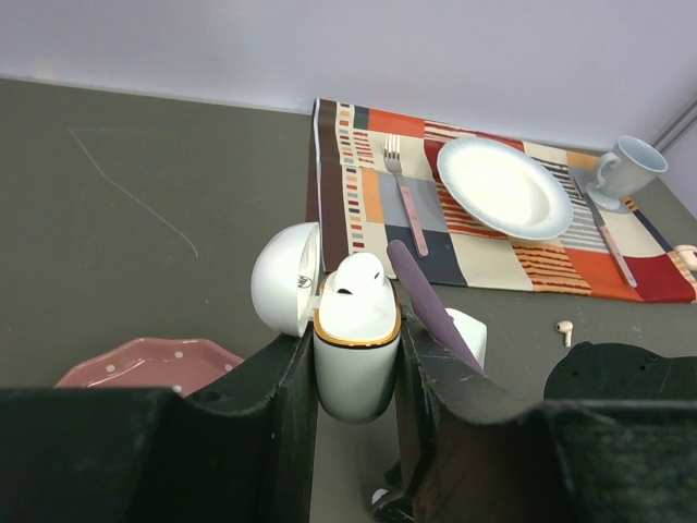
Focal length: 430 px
depth of the point at 464,402: 7 cm
point-to-point distance the point at 464,402–the point at 515,80: 77 cm
the point at 449,177 vs the point at 285,475 farther: the point at 449,177
Euclidean the point at 449,177–the point at 285,475: 55 cm
depth of the point at 449,274: 52 cm
est. distance the point at 449,274 to the point at 647,303: 31 cm
